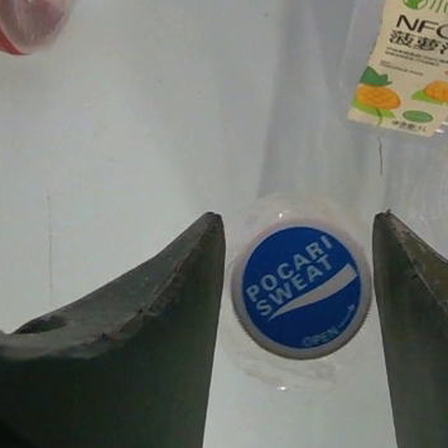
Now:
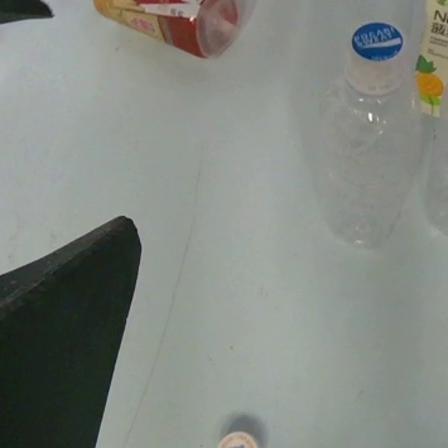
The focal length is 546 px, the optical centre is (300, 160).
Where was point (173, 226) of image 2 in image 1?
hidden
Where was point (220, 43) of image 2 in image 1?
[46, 27]
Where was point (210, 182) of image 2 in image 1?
[69, 258]
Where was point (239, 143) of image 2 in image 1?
[103, 188]
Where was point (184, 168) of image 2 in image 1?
[26, 240]
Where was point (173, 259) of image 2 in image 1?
hidden
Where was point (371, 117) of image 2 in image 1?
hidden
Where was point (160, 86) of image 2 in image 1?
out of view
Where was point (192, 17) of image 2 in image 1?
out of view
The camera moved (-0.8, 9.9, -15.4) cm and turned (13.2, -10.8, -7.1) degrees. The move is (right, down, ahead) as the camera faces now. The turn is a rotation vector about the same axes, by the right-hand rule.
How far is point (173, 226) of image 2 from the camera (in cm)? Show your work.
Match in image 1: hidden, so can't triangulate
Depth by eye ≈ 45.4 cm
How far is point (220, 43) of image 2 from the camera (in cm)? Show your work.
Match in image 1: (46, 27)
Lens distortion: small
Corrected for the turn = (46, 27) rotated by (-13.2, 10.8, 7.1) degrees = (177, 138)
Shift in y = 138 − 43 = 95 px
Pixels from centre = 138 − 160 = -22 px
Depth = (focal length × move down − pixels from centre × move ahead) / shift = (546 × 9.9 − (-22) × (-15.4)) / 95 = (5405.4 − 338.8) / 95 = 5066.6 / 95 = 53.3 cm
